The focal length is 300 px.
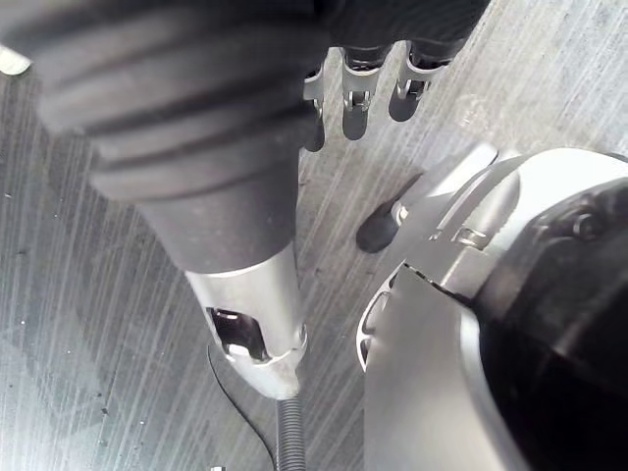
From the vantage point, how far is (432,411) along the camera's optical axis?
0.252 feet

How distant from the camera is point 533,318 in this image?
0.092 metres

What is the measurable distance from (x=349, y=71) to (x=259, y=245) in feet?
0.340

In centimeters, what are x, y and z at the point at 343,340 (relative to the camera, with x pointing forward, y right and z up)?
(67.2, 8.4, -21.2)

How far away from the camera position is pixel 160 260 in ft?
2.271

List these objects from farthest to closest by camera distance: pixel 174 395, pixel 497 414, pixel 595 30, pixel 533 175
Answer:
pixel 174 395 → pixel 595 30 → pixel 533 175 → pixel 497 414

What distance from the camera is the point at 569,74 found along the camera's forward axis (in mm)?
471

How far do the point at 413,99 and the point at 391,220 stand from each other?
42.6cm

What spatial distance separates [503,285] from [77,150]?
2.777ft

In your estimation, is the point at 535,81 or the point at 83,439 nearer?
the point at 535,81

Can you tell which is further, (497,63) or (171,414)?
(171,414)

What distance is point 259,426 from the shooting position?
744 mm

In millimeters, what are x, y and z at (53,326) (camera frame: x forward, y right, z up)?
(814, -696, -217)

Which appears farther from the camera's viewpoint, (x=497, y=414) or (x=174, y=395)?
(x=174, y=395)

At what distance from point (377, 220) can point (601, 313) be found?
50.8 centimetres

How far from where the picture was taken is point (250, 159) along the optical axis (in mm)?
47

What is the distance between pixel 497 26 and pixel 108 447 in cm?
136.4

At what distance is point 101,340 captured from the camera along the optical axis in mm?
788

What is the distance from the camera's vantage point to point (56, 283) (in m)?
0.776

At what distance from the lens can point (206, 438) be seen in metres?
0.790

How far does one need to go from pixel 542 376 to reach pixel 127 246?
0.793 metres

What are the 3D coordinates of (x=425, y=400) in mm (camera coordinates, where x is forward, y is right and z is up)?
(81, 32, -42)

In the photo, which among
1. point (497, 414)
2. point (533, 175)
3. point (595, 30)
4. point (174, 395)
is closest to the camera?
point (497, 414)
